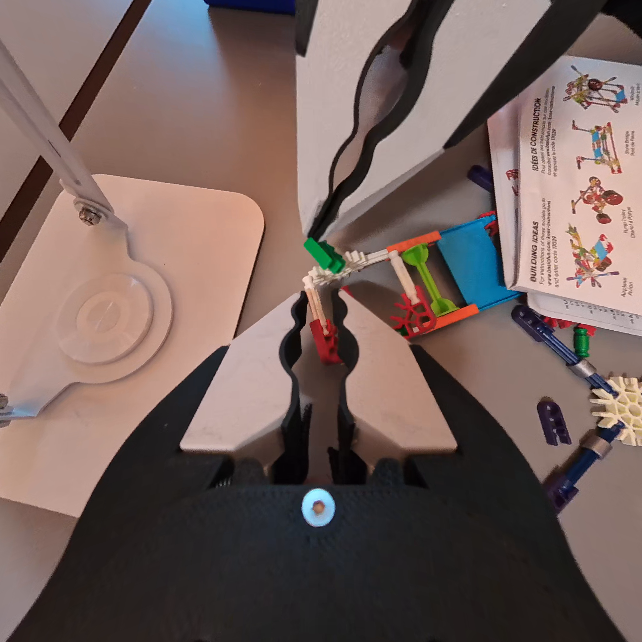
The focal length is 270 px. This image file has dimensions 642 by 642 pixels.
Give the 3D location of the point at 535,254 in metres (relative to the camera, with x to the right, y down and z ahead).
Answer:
(0.124, -0.039, 0.156)

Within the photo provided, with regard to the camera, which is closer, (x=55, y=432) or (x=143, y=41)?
(x=55, y=432)

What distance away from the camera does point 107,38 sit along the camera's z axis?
0.865 ft

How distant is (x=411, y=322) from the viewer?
14.8 cm

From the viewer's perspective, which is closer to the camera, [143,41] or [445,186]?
[445,186]

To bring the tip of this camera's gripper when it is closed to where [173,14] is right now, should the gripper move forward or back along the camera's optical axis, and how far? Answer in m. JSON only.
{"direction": "forward", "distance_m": 0.117}

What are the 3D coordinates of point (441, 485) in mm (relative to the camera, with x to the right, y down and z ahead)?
(25, 34, 56)

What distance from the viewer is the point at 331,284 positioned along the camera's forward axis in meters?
0.18

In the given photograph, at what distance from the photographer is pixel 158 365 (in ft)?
0.57

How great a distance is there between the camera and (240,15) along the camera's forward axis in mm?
264

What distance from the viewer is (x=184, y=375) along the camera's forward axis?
6.78 inches

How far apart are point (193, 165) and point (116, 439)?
20.7 centimetres

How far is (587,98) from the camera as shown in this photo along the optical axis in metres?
0.19

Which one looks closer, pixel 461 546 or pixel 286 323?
pixel 461 546

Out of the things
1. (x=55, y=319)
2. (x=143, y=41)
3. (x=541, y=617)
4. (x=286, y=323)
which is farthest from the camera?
(x=143, y=41)

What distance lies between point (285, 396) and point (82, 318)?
17.9cm

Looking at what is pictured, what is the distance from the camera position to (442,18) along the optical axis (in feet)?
0.26

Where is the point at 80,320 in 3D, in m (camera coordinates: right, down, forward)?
(-0.158, 0.000, 0.176)

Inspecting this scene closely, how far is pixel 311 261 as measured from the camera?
7.59 inches

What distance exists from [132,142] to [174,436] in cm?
27.2

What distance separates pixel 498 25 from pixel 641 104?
21.4 centimetres

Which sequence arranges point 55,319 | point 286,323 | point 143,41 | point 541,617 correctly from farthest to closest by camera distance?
point 143,41, point 55,319, point 286,323, point 541,617

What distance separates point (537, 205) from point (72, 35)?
0.45m

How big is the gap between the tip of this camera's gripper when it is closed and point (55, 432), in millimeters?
184

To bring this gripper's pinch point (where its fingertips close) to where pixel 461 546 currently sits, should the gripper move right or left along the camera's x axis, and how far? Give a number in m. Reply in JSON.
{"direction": "right", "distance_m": 0.023}

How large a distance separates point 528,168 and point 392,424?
0.656 feet

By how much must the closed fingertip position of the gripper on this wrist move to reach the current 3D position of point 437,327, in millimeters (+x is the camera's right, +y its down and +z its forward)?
(69, 19, 9)
